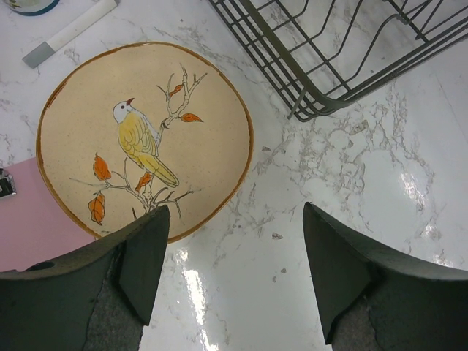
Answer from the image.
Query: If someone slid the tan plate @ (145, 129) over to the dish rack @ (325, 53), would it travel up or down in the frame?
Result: up
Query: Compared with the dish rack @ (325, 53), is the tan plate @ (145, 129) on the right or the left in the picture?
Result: left
